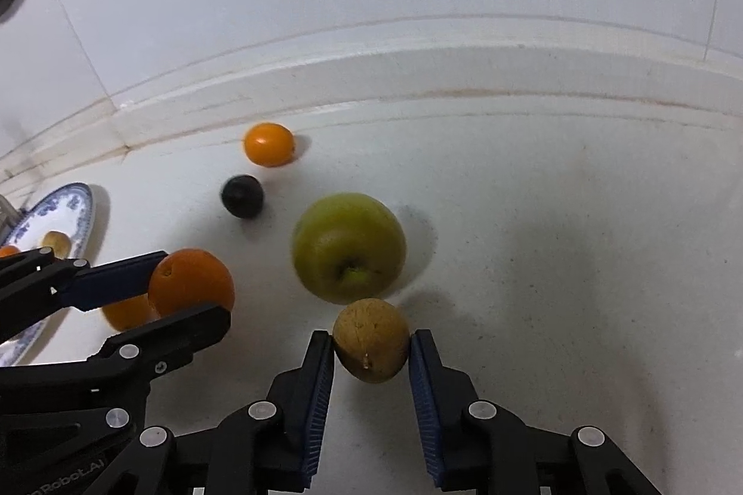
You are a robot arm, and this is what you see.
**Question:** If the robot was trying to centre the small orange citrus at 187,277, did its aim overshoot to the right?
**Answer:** yes

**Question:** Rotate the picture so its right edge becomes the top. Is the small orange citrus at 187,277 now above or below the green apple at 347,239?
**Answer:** below

